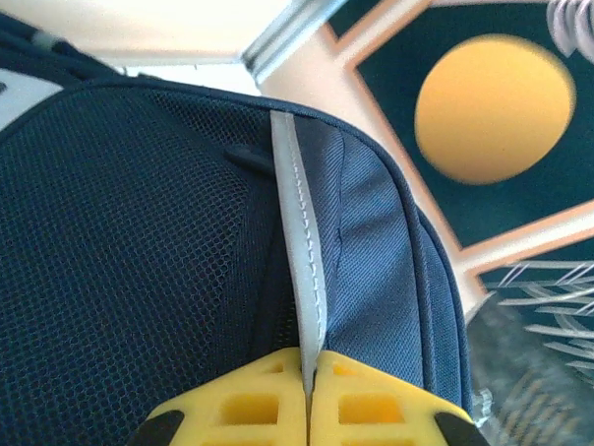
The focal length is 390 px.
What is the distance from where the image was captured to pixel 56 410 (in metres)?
0.091

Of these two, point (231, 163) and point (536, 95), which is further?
point (536, 95)

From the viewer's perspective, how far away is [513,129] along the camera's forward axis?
48.2 centimetres

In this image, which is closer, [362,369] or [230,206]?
[362,369]

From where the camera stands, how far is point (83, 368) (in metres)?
0.096

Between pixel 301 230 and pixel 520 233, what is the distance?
0.518m

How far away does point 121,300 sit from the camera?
10.4cm

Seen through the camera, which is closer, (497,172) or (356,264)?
(356,264)

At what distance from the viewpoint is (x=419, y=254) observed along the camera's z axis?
0.136 metres

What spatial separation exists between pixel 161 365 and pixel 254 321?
2.6 cm

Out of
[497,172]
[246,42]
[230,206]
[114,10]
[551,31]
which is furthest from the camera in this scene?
[246,42]

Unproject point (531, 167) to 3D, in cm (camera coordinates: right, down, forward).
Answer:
(29.6, -7.0, 48.6)

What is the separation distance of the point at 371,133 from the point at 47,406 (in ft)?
1.779

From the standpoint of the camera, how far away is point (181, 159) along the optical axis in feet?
0.407

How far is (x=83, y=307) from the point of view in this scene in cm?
10.2

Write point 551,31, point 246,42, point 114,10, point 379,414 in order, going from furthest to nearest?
point 246,42
point 551,31
point 114,10
point 379,414

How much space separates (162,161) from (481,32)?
18.94 inches

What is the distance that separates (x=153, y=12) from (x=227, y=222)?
0.376 meters

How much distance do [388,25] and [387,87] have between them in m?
0.078

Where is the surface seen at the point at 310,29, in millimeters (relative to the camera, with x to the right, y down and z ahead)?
(19, -279, 562)

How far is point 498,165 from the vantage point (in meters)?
0.505

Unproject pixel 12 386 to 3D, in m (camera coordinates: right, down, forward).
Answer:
(-0.068, 0.039, 0.093)

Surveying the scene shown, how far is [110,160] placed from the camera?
123mm
